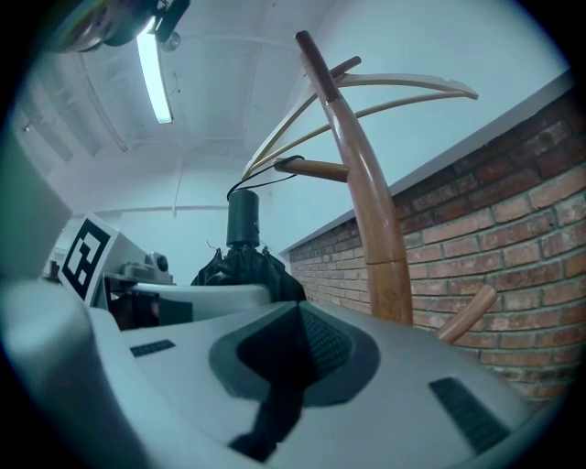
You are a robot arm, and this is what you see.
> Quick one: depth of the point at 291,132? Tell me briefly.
Roughly 1165 millimetres.
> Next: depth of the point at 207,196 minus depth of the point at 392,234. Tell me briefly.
1695 millimetres more distance.
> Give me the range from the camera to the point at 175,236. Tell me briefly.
Approximately 1520 millimetres.
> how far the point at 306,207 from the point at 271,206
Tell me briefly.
Roughly 1229 millimetres.
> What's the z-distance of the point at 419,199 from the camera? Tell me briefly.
It's 378 millimetres away.
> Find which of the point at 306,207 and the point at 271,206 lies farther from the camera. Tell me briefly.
I think the point at 271,206.
